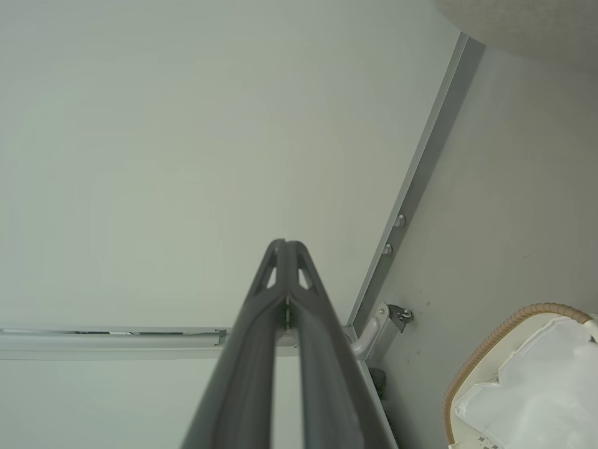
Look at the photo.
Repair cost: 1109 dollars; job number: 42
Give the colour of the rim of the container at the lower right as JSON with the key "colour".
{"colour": "tan"}
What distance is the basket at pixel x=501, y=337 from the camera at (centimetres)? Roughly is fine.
40
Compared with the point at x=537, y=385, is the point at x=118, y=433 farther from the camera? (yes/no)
Yes.
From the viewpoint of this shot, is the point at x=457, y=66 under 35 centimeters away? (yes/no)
No.
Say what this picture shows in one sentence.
A grey gripper with its tips together points at a pale, smooth panel with a metal edge, with a tan-rimmed container holding something white at the lower right.
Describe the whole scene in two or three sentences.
Large pale panels fill the left side of the view, with a metal strip along the slanted edge and a rail running across the lower left. A grey gripper reaches up from the bottom in front of them. To the right is a plain greyish surface, with a container with a tan rim and white contents in the lower corner.
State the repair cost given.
The repair cost is 1109 dollars.
